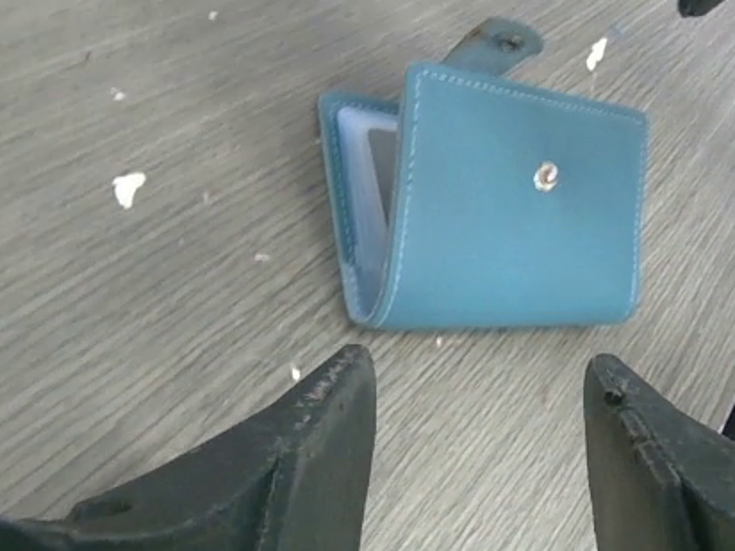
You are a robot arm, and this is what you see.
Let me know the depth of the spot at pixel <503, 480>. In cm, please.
22.8 centimetres

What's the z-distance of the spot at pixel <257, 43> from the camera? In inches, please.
9.7 inches

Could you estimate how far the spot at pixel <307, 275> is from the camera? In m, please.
0.222 metres

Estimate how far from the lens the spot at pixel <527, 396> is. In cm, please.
24.5 centimetres

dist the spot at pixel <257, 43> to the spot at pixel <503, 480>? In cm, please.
15.3 centimetres

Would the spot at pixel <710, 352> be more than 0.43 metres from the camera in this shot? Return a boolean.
False

